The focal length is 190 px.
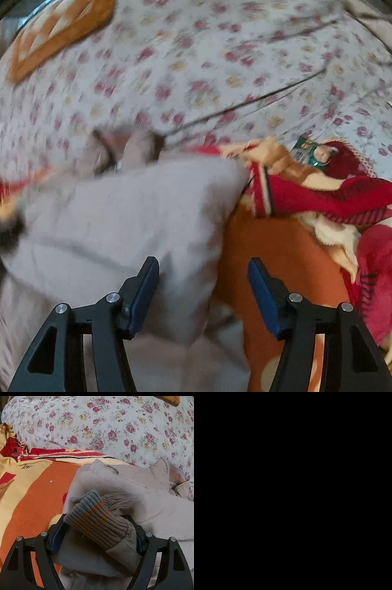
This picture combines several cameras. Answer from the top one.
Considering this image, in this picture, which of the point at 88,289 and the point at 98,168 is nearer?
the point at 88,289

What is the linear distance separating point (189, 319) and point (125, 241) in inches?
3.50

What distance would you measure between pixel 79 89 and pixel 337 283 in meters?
0.531

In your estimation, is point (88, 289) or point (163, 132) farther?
point (163, 132)

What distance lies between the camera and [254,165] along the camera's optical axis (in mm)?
252

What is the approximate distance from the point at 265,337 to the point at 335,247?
0.396 ft

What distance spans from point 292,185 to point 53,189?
1.295 feet

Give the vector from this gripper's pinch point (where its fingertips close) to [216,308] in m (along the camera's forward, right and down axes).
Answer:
(0.002, 0.013, 0.040)

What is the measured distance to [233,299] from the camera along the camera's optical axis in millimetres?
145

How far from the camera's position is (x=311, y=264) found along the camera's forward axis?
0.508 feet

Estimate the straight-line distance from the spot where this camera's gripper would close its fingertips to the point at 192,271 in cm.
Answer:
1.3

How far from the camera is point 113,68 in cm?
28.1

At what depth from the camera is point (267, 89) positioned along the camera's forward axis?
0.260m

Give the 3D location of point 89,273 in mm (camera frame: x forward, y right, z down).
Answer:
(136, -96, 66)

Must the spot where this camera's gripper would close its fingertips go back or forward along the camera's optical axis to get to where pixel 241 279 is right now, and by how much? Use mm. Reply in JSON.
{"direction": "forward", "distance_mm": 32}

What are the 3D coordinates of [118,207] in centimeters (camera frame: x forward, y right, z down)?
(18.8, -8.4, 1.1)

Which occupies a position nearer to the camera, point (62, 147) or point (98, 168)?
point (98, 168)

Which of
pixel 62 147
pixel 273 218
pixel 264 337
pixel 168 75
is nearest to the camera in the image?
pixel 264 337

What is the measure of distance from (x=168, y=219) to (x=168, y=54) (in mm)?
302

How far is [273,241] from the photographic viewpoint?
7.05 inches

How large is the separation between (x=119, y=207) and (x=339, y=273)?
0.250 meters

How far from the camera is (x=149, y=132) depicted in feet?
0.918

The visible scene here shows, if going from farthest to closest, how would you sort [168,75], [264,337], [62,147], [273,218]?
1. [62,147]
2. [168,75]
3. [273,218]
4. [264,337]

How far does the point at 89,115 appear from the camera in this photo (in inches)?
12.05

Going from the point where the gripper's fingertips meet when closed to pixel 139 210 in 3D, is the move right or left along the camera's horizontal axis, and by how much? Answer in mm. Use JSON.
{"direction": "left", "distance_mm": 60}

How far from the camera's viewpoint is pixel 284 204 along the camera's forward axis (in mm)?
204

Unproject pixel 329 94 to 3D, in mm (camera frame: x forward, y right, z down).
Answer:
(243, 245, -198)
